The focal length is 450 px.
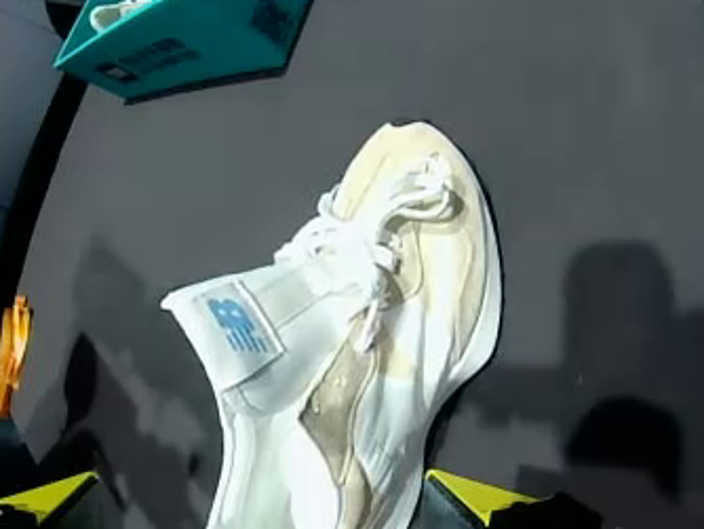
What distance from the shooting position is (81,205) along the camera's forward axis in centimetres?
63.0

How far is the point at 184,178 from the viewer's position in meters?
0.470

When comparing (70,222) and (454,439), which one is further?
(70,222)

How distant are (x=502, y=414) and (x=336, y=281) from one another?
0.129 m

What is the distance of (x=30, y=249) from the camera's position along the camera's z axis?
750mm

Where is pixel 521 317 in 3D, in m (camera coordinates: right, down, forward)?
(0.101, 0.028, 0.250)

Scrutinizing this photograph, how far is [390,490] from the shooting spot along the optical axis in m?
0.211

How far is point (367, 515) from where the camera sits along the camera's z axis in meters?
0.195

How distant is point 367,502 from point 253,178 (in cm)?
30.4

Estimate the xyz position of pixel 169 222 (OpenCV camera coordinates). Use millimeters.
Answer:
(-199, -50, 463)

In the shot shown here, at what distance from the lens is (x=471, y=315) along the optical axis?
23.0cm

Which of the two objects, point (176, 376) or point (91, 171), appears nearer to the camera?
point (176, 376)

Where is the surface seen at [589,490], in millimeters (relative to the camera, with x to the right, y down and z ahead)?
(138, 115, 199)

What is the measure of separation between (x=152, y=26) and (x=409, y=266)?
360 millimetres

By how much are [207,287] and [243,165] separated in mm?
278

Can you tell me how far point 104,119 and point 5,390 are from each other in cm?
56.6

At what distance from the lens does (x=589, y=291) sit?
23.2cm

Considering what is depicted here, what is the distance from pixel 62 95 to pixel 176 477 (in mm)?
2483

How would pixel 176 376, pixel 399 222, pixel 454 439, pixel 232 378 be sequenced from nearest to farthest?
pixel 232 378 → pixel 399 222 → pixel 454 439 → pixel 176 376

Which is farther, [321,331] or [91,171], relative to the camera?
[91,171]

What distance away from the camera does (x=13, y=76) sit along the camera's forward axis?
1.734 meters

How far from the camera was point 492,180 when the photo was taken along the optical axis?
11.05 inches

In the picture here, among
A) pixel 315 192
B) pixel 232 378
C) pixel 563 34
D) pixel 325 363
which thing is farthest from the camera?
pixel 315 192
